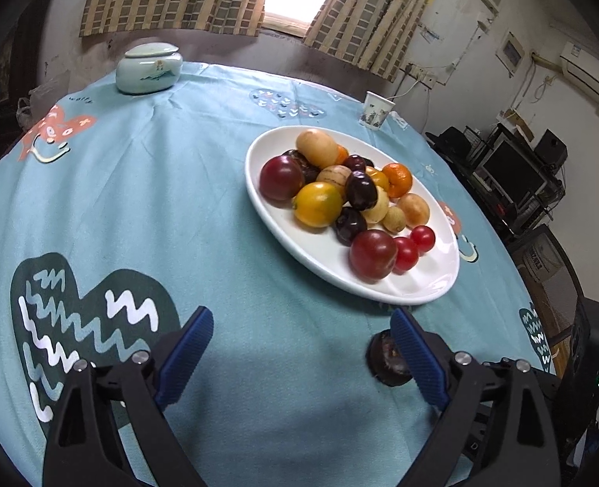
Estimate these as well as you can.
Input: Is it the case that the paper cup at (375,111) lies farther from the camera than the spot at pixel (286,212)? True or false?
Output: true
Input: Between the lidded pale ceramic jar at (148,68) and the spot at pixel (500,198), which is nearer the lens?
Output: Going with the lidded pale ceramic jar at (148,68).
Input: Going by depth from the camera, is the spot at pixel (244,431) the nearer one relative to the spot at pixel (300,292)? True or false?
Output: true
Input: What's the z-distance of the spot at pixel (251,299) from the camera?
Output: It's roughly 6.2 inches from the lens.
Input: What's the distance to the spot at pixel (153,318) from the camera position?
Output: About 4.9 inches from the camera.
Input: Would the spot at pixel (216,272) be more than 8.1 inches from the camera in this shot? True or false?
Output: false
